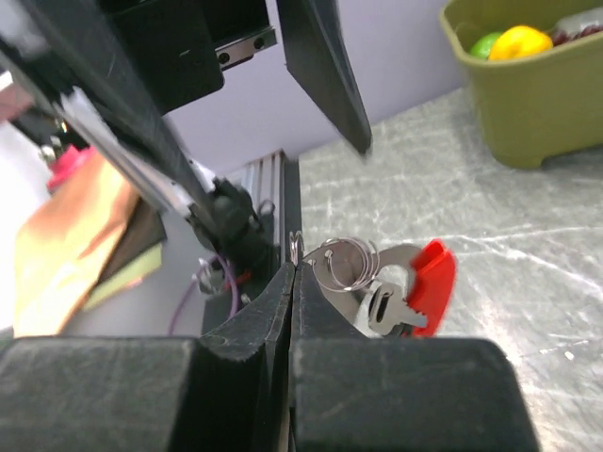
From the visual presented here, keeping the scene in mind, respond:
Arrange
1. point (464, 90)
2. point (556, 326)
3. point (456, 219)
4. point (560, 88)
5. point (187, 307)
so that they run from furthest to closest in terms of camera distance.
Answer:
point (464, 90)
point (187, 307)
point (456, 219)
point (560, 88)
point (556, 326)

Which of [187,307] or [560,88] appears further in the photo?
[187,307]

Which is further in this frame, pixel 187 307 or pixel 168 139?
pixel 187 307

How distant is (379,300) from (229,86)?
0.634 metres

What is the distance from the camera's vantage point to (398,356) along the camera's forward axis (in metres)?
0.033

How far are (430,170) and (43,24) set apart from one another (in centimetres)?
53.4

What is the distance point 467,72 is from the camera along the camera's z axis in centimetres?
43.8

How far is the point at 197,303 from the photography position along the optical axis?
1.915ft

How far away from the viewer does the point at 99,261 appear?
772mm

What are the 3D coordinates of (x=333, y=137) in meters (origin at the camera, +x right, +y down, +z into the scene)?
(0.052, -0.184, 0.785)

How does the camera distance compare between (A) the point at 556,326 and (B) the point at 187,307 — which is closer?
(A) the point at 556,326

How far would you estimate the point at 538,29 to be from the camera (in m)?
0.581

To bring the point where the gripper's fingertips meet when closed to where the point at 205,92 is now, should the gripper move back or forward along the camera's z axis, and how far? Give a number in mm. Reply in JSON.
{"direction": "forward", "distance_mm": 31}

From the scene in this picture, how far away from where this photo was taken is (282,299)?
0.102 meters

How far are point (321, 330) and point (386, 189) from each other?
1.717ft

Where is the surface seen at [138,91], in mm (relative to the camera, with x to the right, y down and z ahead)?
(-58, -45, 126)

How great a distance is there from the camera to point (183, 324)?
1.855 ft

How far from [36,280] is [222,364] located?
35.13 inches

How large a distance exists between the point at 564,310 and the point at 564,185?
17.5 centimetres

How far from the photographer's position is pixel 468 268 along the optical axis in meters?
0.431

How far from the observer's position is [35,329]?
2.141 feet

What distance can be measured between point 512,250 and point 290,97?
0.489 m

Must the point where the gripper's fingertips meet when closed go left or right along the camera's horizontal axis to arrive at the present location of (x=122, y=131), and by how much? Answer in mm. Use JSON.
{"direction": "left", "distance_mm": 70}

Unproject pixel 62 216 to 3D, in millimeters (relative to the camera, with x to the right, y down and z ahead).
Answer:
(-582, -19, 868)

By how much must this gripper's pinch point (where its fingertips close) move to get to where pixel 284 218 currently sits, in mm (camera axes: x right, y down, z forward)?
(-37, -27, 497)

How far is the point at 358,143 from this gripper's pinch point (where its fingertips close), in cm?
5.8

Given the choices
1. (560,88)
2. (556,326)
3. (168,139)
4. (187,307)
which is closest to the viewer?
(168,139)
